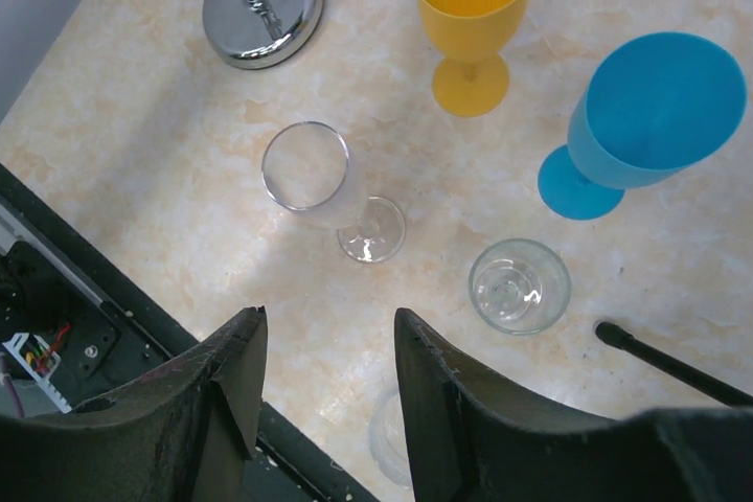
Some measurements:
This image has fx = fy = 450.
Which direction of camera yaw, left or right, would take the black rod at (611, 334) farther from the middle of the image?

left

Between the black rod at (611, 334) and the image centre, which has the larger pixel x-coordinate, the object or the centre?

the object

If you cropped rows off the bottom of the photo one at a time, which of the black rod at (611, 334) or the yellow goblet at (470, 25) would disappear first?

the black rod

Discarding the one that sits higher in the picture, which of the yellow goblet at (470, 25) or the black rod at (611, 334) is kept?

the black rod

